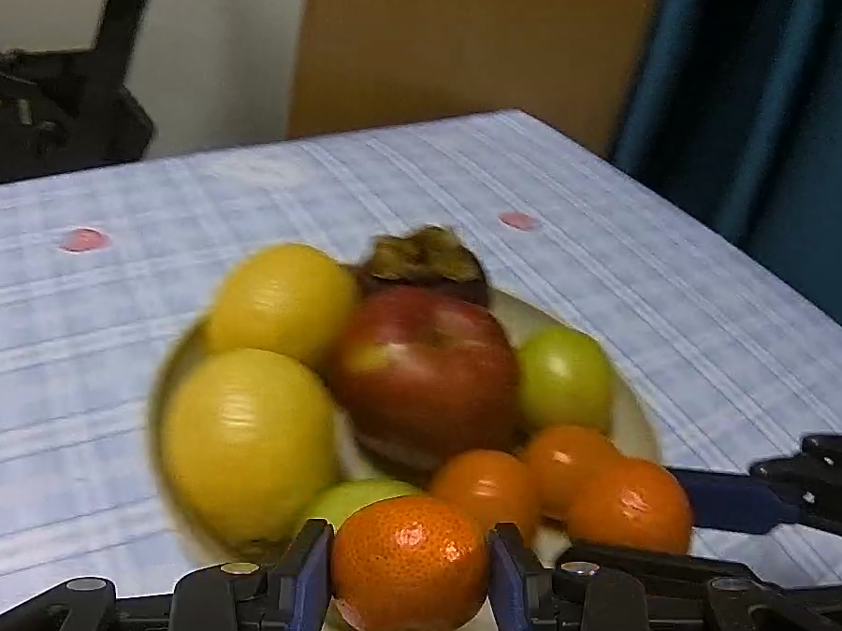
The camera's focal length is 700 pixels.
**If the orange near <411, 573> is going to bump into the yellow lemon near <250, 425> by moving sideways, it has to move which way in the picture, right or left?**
left

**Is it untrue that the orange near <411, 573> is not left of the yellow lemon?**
no

